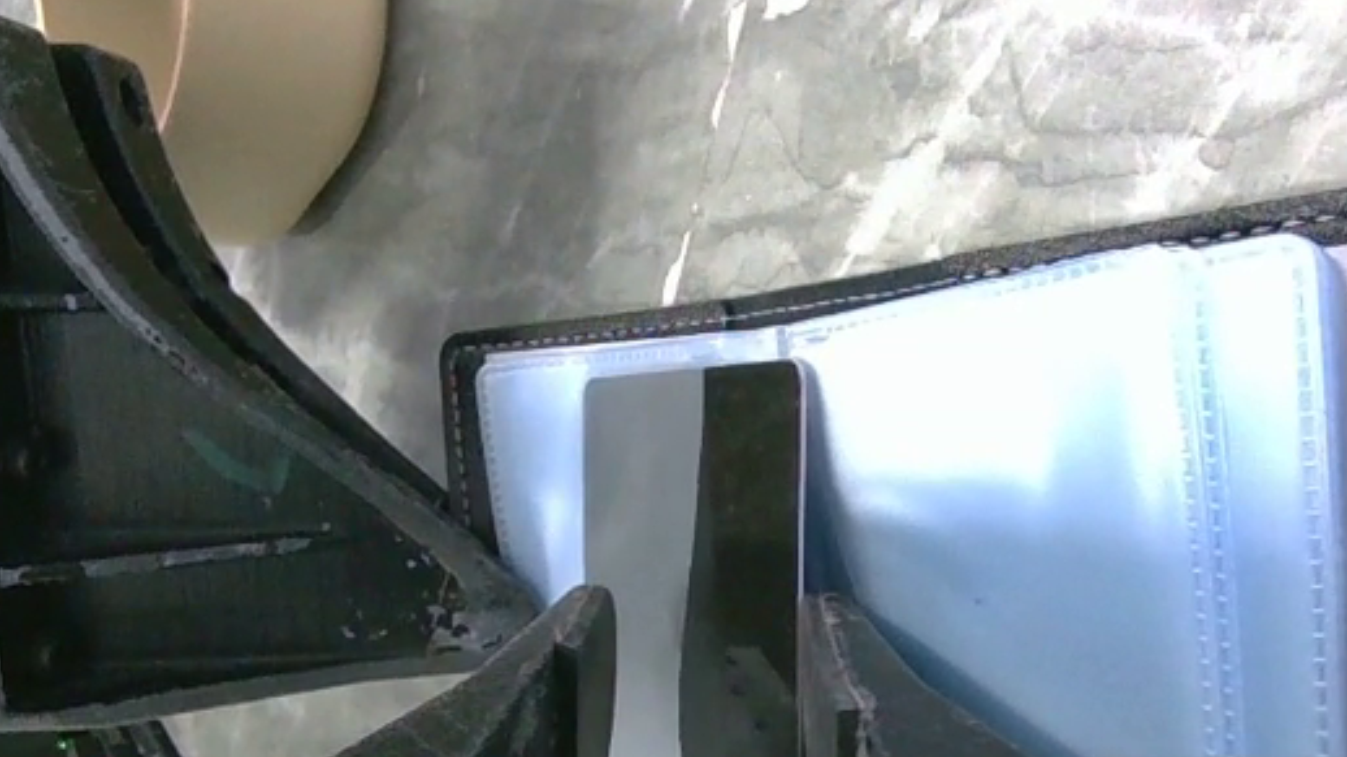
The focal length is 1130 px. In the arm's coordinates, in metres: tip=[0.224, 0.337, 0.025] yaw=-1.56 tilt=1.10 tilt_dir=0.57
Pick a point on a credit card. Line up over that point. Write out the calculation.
Credit card: at (747, 589)
Going straight down, the gripper lands at: (724, 617)
Error right in the picture ≈ 0.004 m
Error up in the picture ≈ 0.004 m
Picture right, in the arm's axes = (cos(yaw), sin(yaw)) = (cos(-1.56), sin(-1.56)) = (0.011, -1.000)
Picture up, in the arm's axes = (-sin(yaw), cos(yaw)) = (1.000, 0.011)
Move = error right * picture right + error up * picture up = 0.004 * (0.011, -1.000) + 0.004 * (1.000, 0.011) = (0.004, -0.004) m
New position = tip + move = (0.224, 0.337) + (0.004, -0.004) = (0.228, 0.333) m
Distance to move = sqrt(0.004^2 + (-0.004)^2) = 0.006 m
Already lined up (within 0.02 m)? 0.006 < 0.02, so yes
